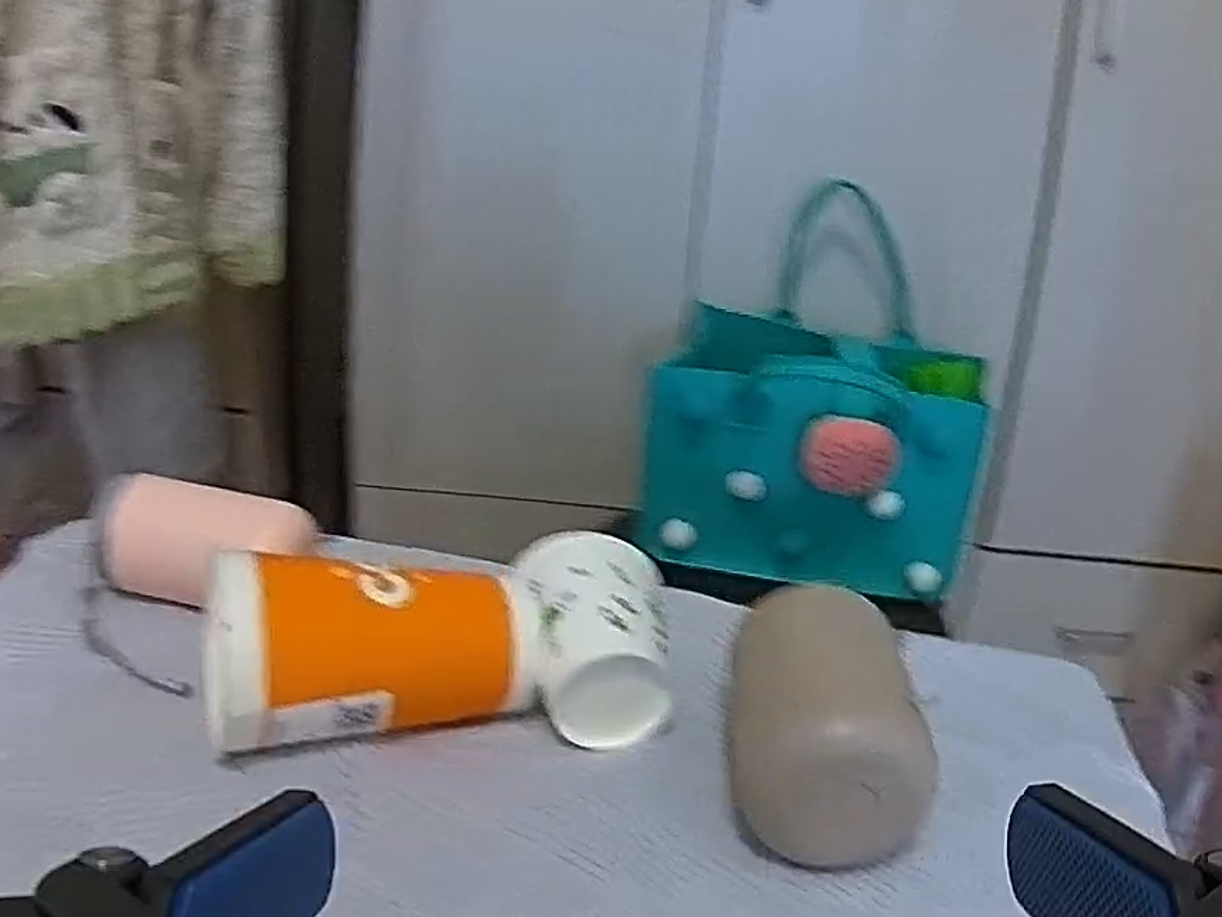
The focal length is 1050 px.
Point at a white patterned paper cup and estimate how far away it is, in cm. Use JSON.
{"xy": [604, 641], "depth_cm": 43.6}
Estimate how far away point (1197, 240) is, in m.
1.01
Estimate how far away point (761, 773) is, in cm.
38.2
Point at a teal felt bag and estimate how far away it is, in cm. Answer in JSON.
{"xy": [813, 465], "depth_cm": 88.7}
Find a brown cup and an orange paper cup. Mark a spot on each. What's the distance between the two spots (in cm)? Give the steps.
Brown cup: pixel (822, 732), depth ≈ 37.3 cm
Orange paper cup: pixel (365, 648), depth ≈ 40.6 cm
Offset across the image ≈ 17.8 cm
Depth offset = 40.6 − 37.3 = 3.3 cm
Total distance = √(offset across the image² + depth offset²) = √(17.8² + 3.3²) = 18.1 cm
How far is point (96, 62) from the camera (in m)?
0.69
